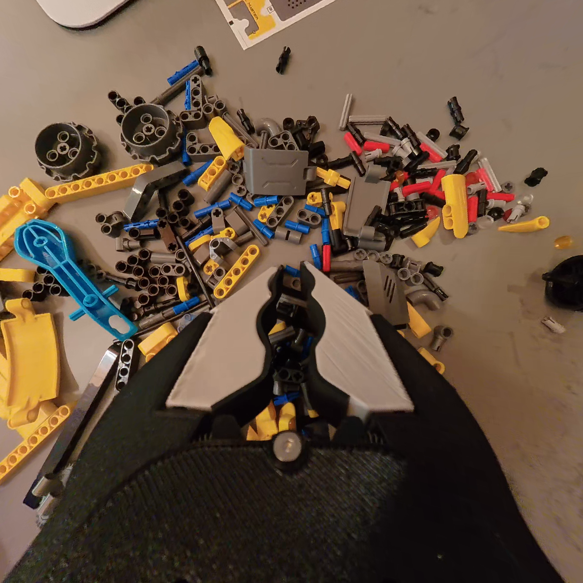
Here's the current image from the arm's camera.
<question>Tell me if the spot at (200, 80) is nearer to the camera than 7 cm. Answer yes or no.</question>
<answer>no</answer>
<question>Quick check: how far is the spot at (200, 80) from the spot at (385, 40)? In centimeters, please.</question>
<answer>12.7 cm</answer>
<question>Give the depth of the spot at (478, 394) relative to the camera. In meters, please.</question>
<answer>0.145 m</answer>
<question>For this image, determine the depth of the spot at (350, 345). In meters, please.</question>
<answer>0.082 m</answer>
